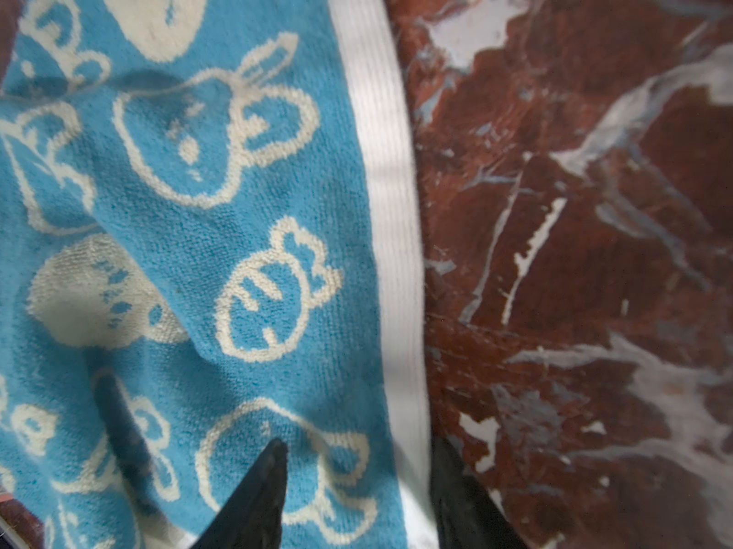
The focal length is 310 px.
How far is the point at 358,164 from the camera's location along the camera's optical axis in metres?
0.09

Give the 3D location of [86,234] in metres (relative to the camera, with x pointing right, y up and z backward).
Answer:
(-0.101, 0.013, -0.108)

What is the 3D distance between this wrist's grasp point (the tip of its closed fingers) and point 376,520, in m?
0.02

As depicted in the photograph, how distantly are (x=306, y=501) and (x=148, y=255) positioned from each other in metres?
0.09

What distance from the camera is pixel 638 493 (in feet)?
0.27

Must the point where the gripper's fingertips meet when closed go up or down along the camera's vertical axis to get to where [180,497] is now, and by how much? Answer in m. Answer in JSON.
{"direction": "down", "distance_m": 0.031}

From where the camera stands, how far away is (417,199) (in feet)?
0.28

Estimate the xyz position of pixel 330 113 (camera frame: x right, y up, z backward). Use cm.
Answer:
(-1.0, 4.1, -8.4)

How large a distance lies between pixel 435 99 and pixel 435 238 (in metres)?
0.03

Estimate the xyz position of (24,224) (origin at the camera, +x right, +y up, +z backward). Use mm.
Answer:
(-132, 18, -114)

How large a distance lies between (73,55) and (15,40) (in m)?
0.04

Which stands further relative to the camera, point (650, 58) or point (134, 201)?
point (134, 201)

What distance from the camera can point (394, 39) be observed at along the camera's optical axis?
0.08 m

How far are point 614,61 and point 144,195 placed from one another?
12.7 cm

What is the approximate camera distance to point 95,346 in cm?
11.8

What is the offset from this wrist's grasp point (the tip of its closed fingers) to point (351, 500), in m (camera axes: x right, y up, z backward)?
(0.000, -0.016, -0.004)

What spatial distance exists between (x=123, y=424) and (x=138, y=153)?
10.3 cm

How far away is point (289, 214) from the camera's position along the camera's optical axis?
0.293ft

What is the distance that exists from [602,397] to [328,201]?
0.279 feet

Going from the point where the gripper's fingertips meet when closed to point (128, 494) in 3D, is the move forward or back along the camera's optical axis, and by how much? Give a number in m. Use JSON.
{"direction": "forward", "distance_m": 0.035}

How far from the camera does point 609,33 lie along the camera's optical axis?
0.225 ft

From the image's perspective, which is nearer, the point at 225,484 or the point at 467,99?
the point at 467,99

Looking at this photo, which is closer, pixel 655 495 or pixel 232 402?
pixel 655 495

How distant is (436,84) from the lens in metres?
0.08

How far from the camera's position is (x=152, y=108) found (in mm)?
91
